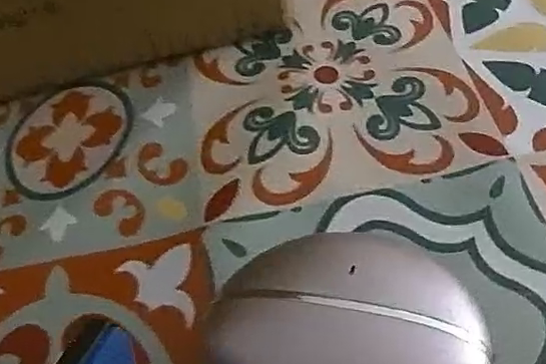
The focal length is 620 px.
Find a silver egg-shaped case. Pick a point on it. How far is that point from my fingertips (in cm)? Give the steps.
Where the fingertips would meet: at (358, 324), depth: about 12.9 cm
Silver egg-shaped case: at (351, 357), depth: about 11.6 cm
Forward = object depth - fingertip depth = 11.6 - 12.9 = -1.3 cm
Right of the fingertips: about -0.2 cm
Down from the fingertips: about 0.3 cm
Distance = sqrt(forward^2 + right^2 + down^2) = sqrt((-1.3)^2 + (-0.2)^2 + 0.3^2) = 1.3 cm
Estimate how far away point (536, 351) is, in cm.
14.1
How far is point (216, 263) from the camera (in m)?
0.16
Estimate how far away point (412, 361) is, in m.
0.12
